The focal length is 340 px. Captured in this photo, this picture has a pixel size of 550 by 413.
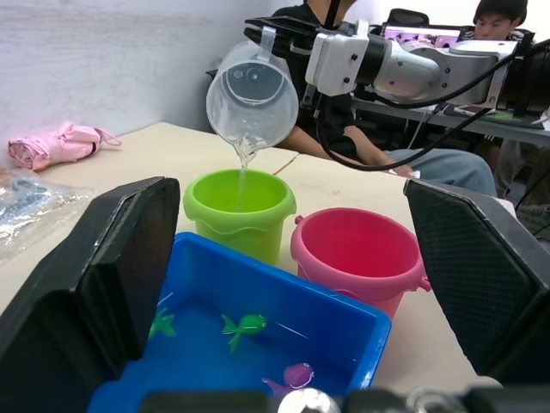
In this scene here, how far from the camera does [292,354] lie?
0.28 metres

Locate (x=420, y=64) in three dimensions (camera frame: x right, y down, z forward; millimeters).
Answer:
(138, -125, 309)

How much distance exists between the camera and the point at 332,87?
312 mm

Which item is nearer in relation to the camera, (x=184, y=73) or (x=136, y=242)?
(x=136, y=242)

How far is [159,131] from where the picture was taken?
33.14 inches

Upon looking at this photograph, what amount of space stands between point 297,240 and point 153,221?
0.750 feet

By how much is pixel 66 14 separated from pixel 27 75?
14.4 cm

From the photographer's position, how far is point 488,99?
30.6 centimetres

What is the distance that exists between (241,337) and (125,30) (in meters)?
0.72

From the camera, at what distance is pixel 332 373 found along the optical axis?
262 millimetres

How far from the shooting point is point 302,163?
2.524ft

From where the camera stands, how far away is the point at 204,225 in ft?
1.11

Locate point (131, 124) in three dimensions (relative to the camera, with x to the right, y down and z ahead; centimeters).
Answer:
(-32.0, -17.6, 77.7)

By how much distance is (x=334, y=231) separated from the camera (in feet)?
1.15

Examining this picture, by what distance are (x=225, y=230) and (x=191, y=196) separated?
0.06 meters

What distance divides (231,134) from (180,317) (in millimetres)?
186

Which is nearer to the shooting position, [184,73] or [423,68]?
[423,68]

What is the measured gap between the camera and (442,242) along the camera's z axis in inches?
3.11

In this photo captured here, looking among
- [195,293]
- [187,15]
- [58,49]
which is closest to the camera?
[195,293]

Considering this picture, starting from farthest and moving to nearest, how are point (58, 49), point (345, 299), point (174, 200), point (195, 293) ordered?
1. point (58, 49)
2. point (195, 293)
3. point (345, 299)
4. point (174, 200)

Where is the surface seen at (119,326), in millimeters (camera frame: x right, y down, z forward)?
(-29, 24, 64)

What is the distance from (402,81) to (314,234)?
169mm

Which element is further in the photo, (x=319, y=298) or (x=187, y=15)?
(x=187, y=15)
